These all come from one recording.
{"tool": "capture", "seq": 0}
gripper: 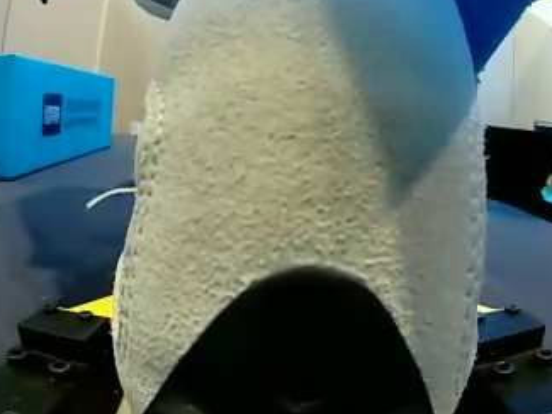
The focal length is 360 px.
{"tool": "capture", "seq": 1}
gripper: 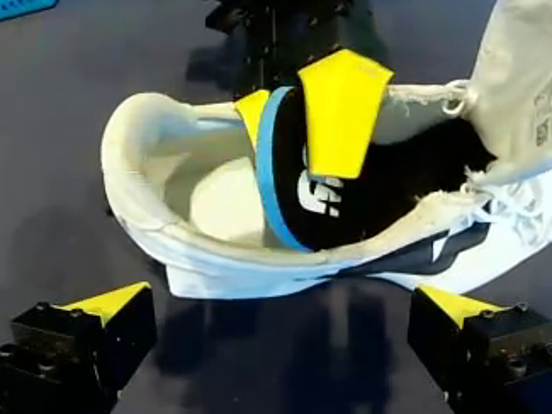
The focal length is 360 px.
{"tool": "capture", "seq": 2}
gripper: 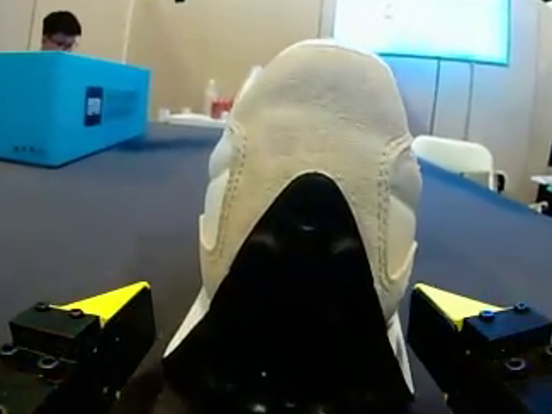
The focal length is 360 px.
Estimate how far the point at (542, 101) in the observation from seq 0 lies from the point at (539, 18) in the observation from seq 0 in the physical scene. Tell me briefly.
0.70 m
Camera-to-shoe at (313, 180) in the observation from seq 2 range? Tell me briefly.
Depth: 0.09 m.
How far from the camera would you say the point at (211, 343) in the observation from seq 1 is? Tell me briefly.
Roughly 0.20 m from the viewpoint.
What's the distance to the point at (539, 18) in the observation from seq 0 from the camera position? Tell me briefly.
2.02 m or so.
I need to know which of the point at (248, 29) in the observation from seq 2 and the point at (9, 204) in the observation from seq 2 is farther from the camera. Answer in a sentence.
The point at (248, 29) in the observation from seq 2 is further away.
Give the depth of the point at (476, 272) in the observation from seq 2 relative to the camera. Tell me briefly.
Around 0.24 m.
